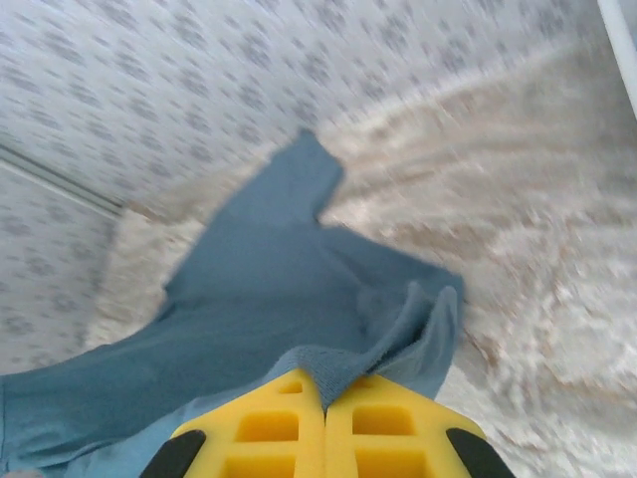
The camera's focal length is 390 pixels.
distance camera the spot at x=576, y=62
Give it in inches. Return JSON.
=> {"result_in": 18.0}
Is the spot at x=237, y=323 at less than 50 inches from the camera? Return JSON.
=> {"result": true}
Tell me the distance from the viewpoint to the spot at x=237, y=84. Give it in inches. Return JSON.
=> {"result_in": 22.5}
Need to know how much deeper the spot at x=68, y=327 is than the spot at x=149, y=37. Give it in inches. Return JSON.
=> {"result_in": 10.6}
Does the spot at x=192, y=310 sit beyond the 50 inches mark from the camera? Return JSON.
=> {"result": false}
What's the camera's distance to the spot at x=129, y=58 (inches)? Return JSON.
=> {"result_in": 21.2}
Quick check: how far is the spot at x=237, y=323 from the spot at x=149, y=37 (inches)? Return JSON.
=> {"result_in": 15.6}
